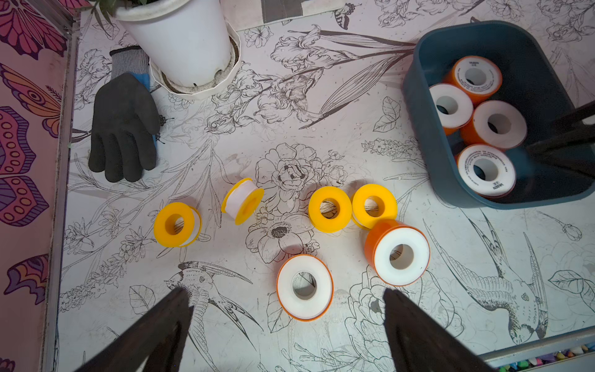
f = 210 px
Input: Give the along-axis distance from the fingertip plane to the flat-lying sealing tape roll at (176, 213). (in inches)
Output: 7.2 inches or so.
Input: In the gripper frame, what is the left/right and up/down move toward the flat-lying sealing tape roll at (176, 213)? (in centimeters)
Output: Move 15.6 centimeters to the left and 8.2 centimeters down.
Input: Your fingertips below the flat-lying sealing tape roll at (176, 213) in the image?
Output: Yes.
